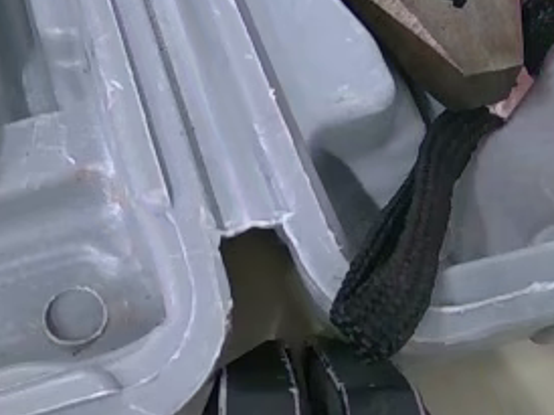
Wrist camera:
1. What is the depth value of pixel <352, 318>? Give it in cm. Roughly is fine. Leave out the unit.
8
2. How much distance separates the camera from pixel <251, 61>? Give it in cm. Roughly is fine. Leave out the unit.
10
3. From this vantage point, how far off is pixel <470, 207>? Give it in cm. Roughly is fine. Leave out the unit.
11
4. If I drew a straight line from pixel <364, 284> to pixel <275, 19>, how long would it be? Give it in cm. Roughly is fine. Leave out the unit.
4
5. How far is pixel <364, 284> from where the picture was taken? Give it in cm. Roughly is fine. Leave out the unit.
9
